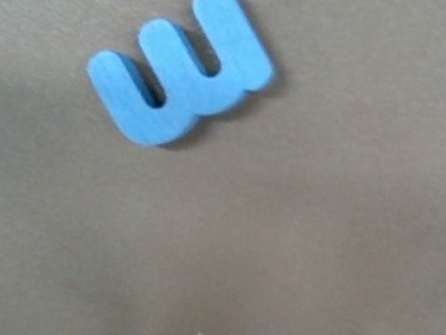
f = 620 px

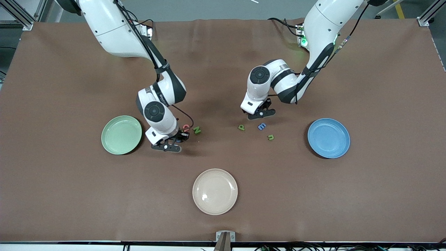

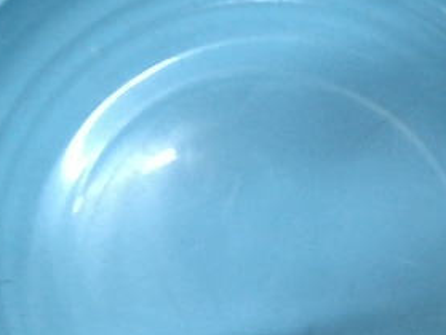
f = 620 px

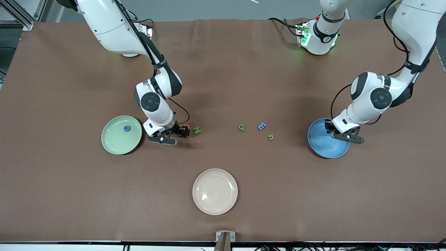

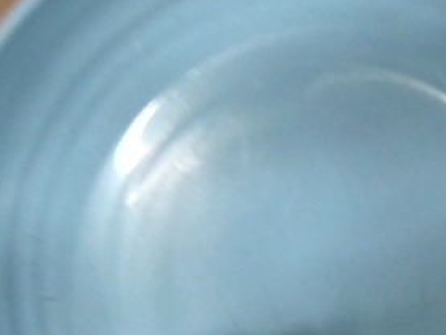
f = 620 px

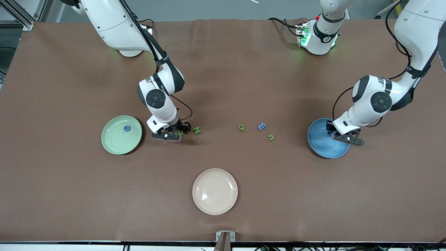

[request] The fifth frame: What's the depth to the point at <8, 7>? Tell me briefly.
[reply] Its depth is about 168 mm.
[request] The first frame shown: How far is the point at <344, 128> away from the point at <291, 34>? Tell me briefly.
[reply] ~24 mm
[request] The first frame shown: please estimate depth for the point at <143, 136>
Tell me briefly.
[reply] The point at <143, 136> sits about 138 mm away.
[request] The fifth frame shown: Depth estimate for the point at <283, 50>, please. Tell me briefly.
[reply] Looks like 156 mm.
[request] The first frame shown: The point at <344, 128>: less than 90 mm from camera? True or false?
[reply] False
